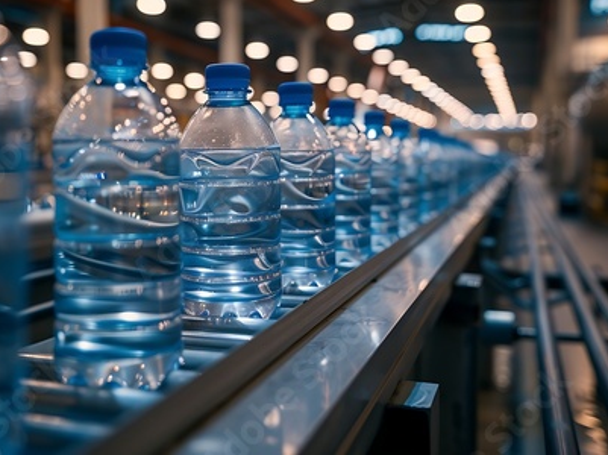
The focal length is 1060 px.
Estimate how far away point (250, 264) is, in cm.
73.2
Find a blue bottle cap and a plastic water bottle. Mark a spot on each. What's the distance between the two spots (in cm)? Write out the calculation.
Blue bottle cap: pixel (119, 47), depth: about 57.1 cm
Plastic water bottle: pixel (117, 225), depth: about 61.7 cm
Difference in the image plane: about 9.7 cm
Depth difference = 61.7 - 57.1 = 4.6 cm
Total distance = sqrt(difference in the image plane^2 + depth difference^2) = sqrt(9.7^2 + 4.6^2) = 10.7 cm
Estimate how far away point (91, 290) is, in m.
0.58
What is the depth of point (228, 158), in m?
0.77
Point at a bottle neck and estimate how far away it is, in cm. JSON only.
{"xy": [119, 75], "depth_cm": 59.3}
